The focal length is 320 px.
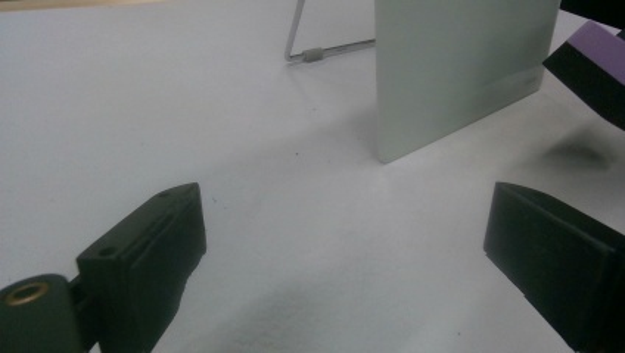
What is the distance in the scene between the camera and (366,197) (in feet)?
0.617

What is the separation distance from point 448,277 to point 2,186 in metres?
0.238

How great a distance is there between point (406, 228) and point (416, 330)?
0.176 ft

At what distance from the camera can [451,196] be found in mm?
195

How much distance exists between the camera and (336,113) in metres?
0.247

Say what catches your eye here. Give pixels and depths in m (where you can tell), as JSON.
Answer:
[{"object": "eraser", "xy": [588, 66]}, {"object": "whiteboard", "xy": [456, 66], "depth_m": 0.215}]

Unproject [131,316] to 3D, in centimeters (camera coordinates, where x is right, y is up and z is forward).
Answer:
(-3.4, -2.7, 6.0)

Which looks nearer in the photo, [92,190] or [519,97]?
[92,190]

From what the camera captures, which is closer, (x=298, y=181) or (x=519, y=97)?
(x=298, y=181)

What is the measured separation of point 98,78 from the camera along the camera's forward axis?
0.821ft

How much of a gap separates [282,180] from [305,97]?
95 millimetres

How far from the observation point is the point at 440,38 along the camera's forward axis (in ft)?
0.645

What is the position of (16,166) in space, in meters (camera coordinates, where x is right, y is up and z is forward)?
(-0.168, 0.006, 0.181)

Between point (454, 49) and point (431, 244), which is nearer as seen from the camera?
point (431, 244)

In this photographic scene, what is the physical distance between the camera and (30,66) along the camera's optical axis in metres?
0.252

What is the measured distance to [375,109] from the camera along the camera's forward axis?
25.6 cm

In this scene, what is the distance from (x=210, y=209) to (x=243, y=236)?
0.025 m

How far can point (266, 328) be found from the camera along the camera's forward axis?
13.2 cm
